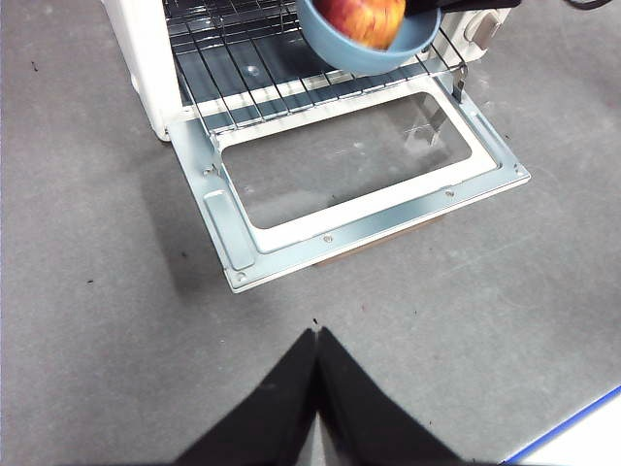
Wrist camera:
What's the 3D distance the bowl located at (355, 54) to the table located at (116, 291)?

10.4 inches

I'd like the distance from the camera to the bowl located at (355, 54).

13.4 inches

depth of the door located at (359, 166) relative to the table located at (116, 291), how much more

3.5 inches

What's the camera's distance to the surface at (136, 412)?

12.5 inches

